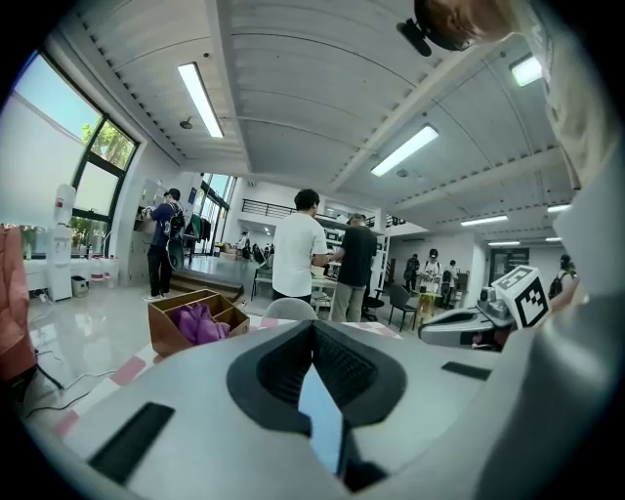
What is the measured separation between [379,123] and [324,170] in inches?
60.49

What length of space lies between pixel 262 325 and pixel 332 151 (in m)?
2.732

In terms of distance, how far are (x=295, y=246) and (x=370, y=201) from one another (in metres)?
3.251

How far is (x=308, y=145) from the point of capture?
2.233 m

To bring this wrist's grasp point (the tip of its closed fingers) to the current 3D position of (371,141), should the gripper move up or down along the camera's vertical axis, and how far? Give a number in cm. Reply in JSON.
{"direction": "up", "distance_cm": 160.2}

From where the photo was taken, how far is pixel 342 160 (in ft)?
8.133

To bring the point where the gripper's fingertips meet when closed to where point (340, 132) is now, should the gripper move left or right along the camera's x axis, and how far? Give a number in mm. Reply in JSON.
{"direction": "right", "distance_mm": 410}

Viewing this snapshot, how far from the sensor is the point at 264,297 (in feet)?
9.777

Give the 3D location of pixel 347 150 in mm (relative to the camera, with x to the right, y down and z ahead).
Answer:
(598, -1665, 2193)

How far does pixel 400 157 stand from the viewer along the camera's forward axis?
1594 mm

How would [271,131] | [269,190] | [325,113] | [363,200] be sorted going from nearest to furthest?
1. [325,113]
2. [271,131]
3. [363,200]
4. [269,190]

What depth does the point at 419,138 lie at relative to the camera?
1.181 metres

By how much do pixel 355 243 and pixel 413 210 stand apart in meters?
3.484

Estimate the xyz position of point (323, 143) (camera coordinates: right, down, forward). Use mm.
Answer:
(195, -1743, 2113)

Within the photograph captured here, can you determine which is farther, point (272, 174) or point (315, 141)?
point (272, 174)

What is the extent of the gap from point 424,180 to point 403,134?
1096 millimetres

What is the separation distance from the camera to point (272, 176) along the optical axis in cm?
308.3

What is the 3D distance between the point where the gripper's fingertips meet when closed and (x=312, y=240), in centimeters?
110.1

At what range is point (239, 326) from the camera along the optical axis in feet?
1.039

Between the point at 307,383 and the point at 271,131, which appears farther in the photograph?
the point at 271,131

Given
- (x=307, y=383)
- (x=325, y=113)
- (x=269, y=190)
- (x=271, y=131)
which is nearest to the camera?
(x=307, y=383)

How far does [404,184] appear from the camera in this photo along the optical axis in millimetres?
2693

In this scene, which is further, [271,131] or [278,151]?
[278,151]

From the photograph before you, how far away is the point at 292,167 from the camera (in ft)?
9.712

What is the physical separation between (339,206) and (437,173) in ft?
12.105

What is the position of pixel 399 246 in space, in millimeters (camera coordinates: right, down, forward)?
(3489, -94, 5338)

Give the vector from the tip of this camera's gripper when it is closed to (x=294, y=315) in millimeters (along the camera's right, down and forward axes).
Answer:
(-112, 347, 722)
